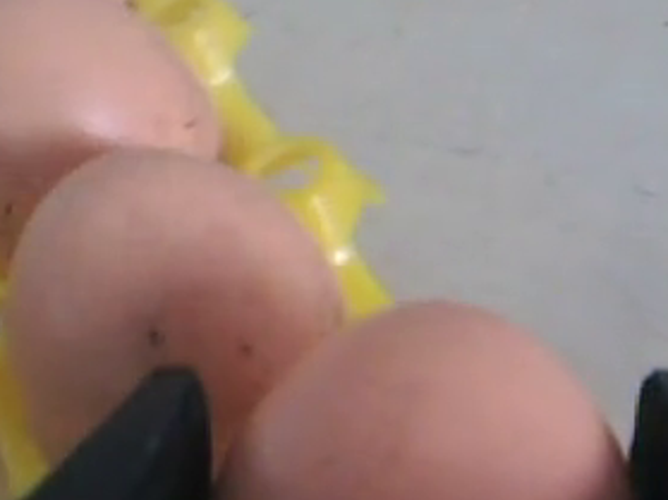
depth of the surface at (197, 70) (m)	0.203
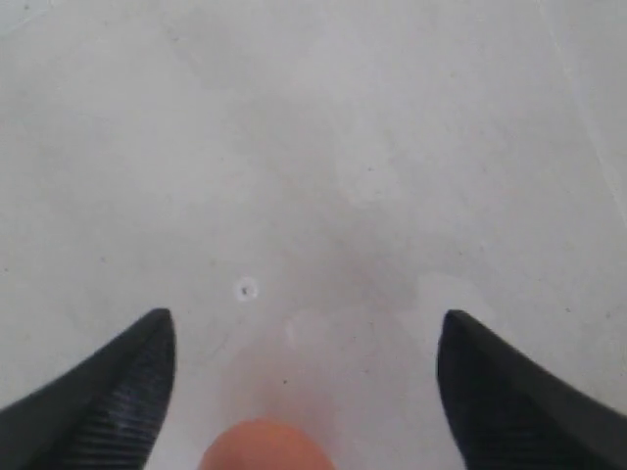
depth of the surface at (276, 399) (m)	0.159
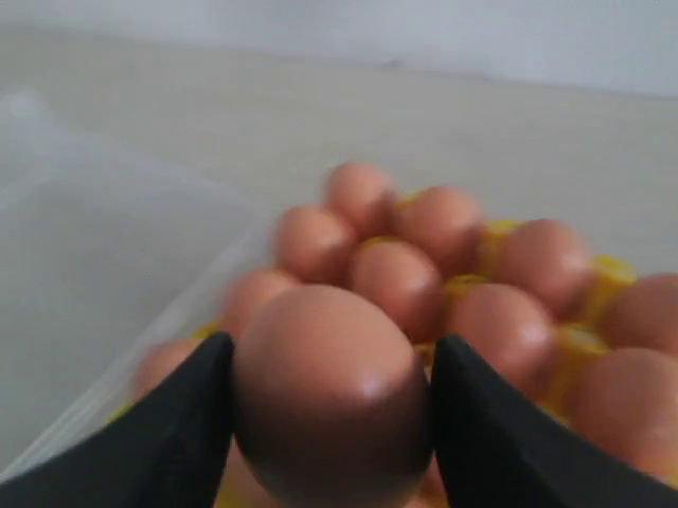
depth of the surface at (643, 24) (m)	0.402
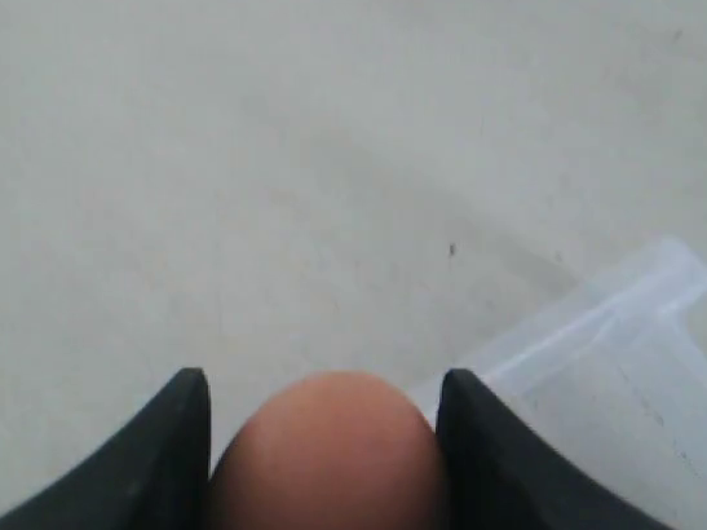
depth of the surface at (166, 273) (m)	0.310
